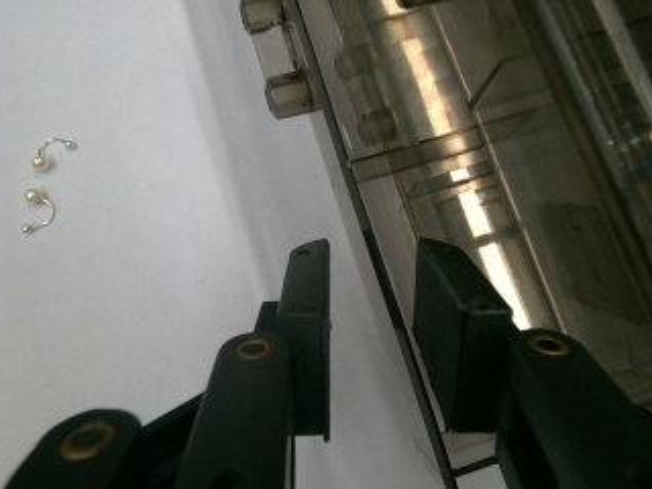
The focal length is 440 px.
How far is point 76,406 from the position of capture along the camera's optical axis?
153 mm

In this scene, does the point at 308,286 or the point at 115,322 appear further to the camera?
the point at 115,322

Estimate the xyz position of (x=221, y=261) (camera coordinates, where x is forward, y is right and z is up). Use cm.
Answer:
(16.2, -3.8, -0.6)

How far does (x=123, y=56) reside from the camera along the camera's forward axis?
175 mm

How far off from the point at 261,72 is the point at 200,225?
0.065m

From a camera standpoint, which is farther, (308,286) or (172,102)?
(172,102)

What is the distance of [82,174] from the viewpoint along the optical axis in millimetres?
167

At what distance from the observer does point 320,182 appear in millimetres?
167

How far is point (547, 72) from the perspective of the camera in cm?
6.8

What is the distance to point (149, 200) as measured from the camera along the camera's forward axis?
0.165 m

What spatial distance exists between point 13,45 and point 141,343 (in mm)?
128

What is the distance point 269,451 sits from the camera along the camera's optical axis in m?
0.050

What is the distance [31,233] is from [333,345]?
0.117 metres

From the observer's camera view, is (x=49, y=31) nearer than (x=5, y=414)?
No

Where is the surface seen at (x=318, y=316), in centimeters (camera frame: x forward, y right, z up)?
(7.3, -0.1, -1.2)

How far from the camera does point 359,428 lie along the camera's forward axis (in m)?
0.152

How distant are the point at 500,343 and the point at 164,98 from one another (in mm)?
154
